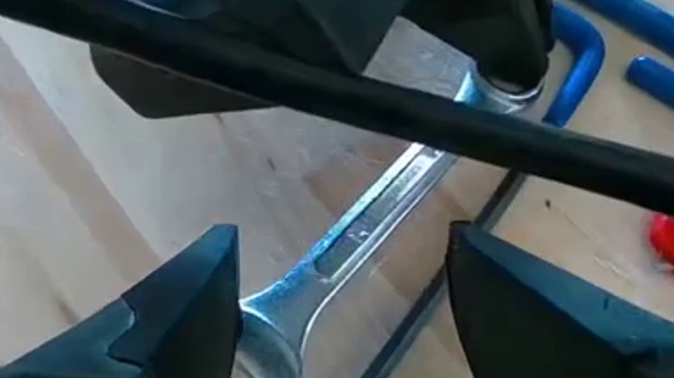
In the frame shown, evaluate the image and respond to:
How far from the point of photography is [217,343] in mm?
86

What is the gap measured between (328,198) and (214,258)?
0.239 ft

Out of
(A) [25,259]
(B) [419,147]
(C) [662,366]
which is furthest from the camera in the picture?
(B) [419,147]

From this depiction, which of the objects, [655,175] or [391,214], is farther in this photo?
[391,214]

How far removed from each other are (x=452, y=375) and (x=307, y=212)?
0.06 metres

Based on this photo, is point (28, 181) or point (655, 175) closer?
point (655, 175)

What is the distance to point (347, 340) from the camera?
5.67 inches

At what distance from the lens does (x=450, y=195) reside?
0.16 meters

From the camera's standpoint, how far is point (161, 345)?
6.2 centimetres

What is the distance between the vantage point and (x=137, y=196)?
153mm

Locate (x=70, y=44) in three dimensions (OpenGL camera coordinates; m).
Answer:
(-0.084, 0.045, -0.169)

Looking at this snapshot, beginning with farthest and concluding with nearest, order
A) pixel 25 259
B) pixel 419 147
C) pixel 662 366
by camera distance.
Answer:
pixel 419 147, pixel 25 259, pixel 662 366

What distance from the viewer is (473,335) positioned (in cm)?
9.7

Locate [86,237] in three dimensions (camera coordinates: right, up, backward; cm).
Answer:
(-6.7, -1.3, -14.8)

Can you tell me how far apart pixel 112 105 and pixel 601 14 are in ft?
0.52

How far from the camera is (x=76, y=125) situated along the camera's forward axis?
159 mm

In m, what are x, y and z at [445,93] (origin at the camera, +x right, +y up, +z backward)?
(0.033, 0.029, -0.173)

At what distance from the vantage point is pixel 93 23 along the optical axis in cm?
6.2

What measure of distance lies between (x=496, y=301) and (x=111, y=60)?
0.226 ft

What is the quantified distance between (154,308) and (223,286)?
1.7 centimetres

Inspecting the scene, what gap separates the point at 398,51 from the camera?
0.18m

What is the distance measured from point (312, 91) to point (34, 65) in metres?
0.13
